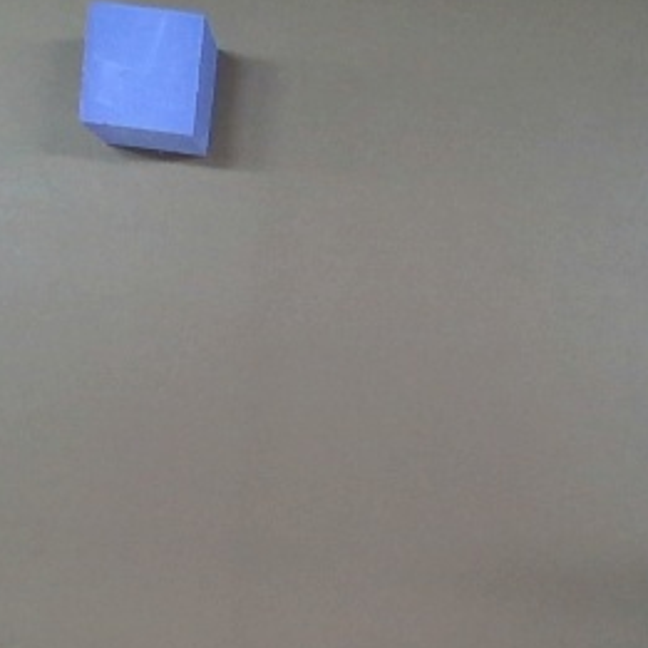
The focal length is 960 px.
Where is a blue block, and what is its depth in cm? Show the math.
Pixel: (145, 55)
Endpoints: (141, 146), (156, 8)
Size in the image = sqrt((156 - 141)**2 + (146 - 8)**2) = 139 px
Actual size ~ 6.8 cm
Depth = focal length * actual size / size in the image = 960 * 6.8 / 139 = 47.0 cm
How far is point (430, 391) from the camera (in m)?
0.57
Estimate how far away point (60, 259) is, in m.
0.56
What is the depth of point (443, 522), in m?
0.58
